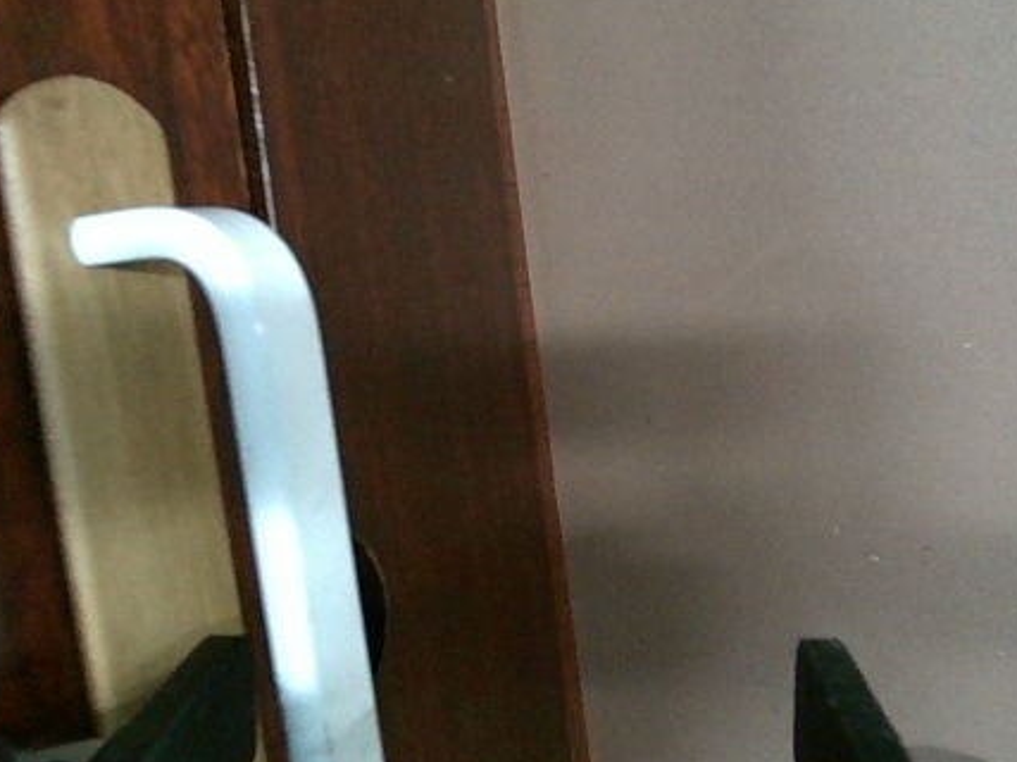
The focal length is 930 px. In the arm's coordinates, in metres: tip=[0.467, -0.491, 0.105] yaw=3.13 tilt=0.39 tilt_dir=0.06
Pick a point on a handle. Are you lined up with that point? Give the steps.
Handle: at (244, 267)
Where the gripper would land: (697, 505)
Offset right in the image: about -0.022 m
Offset up in the image: about 0.076 m
Image right, in the arm's axes = (cos(yaw), sin(yaw)) = (cos(3.13), sin(3.13)) = (-1.000, 0.012)
Image up, in the arm's axes = (-sin(yaw), cos(yaw)) = (-0.012, -1.000)
Move = offset right * image right + offset up * image up = -0.022 * (-1.000, 0.012) + 0.076 * (-0.012, -1.000) = (0.021, -0.076) m
Goal = tip + move = (0.467, -0.491) + (0.021, -0.076) = (0.488, -0.567) m
Distance to move = sqrt(0.021^2 + (-0.076)^2) = 0.079 m
Lined up (within 0.02 m)? 0.079 >= 0.02, so no
